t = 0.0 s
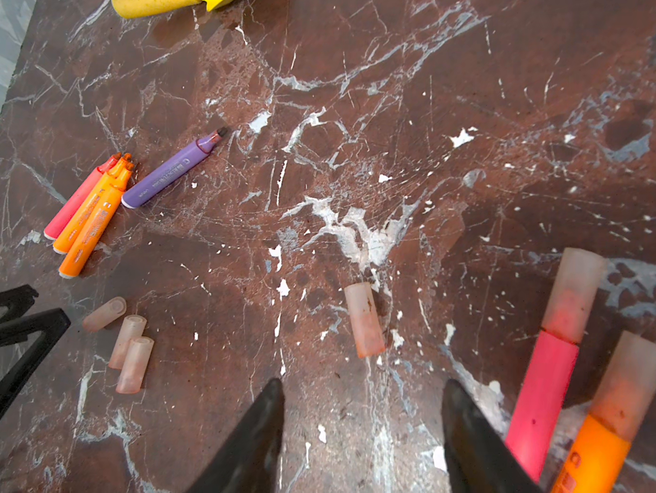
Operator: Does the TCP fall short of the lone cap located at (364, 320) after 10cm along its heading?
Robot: No.
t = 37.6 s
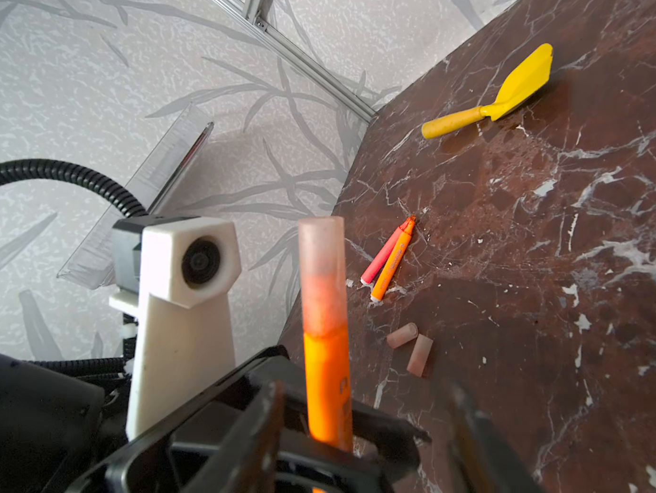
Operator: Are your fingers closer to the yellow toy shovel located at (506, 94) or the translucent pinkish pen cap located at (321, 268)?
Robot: translucent pinkish pen cap
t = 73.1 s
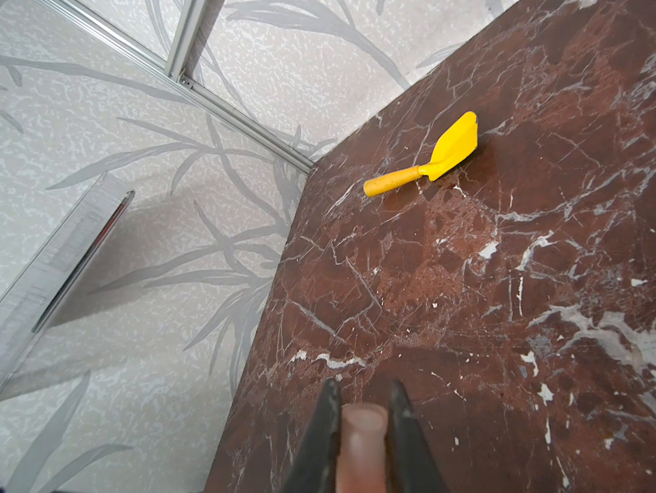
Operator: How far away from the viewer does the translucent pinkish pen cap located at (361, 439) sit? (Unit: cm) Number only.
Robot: 9.0
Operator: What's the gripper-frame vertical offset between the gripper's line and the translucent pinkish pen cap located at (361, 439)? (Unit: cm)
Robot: 0.7 down
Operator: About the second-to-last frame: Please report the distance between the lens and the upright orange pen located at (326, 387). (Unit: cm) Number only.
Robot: 10.4
